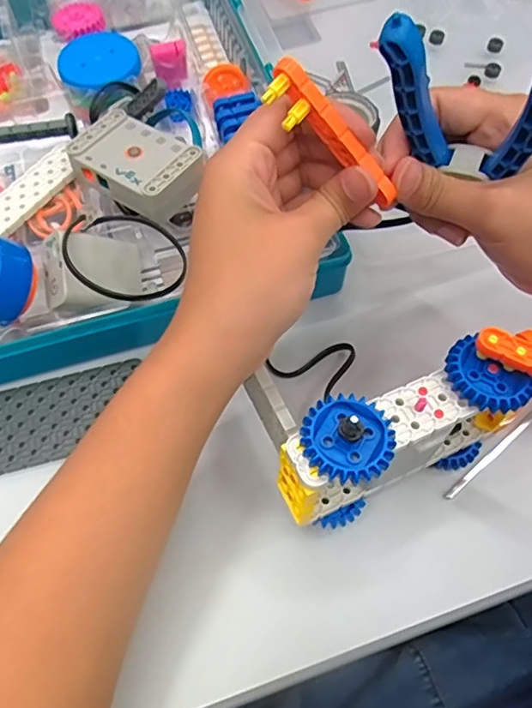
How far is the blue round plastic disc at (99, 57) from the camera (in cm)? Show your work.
Edges: (56, 62), (141, 62)
Actual size ≈ 6.4 cm
Size in pixels = 141 - 56 = 85 px
Focal length ≈ 550 px
Depth = focal length × actual size / size in pixels = 550 × 6.4 / 85 = 41.4 cm
